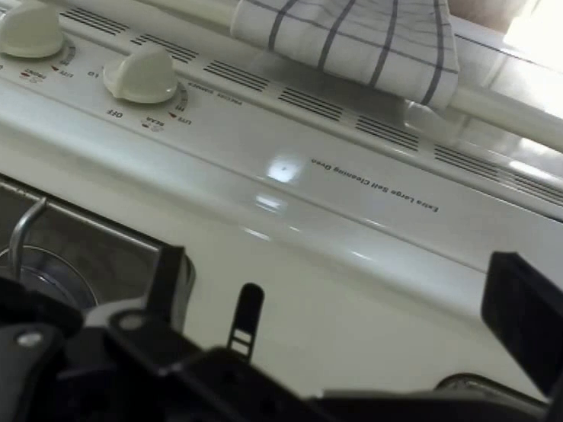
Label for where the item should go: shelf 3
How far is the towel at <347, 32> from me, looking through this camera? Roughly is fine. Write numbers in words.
forty-two centimetres
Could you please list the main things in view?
Stove, control knobs, burners, towel, oven door handle, black gripper
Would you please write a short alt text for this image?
A robot gripper hovers over a white stove with a checked towel hanging on its oven door handle.
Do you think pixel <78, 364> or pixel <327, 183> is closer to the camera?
pixel <78, 364>
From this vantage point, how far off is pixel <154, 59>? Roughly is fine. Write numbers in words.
thirty-six centimetres
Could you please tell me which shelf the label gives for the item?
Shelf 3
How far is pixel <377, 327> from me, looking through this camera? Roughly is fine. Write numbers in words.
thirty-five centimetres
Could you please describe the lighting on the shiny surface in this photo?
Dim overall, with bright glare spots
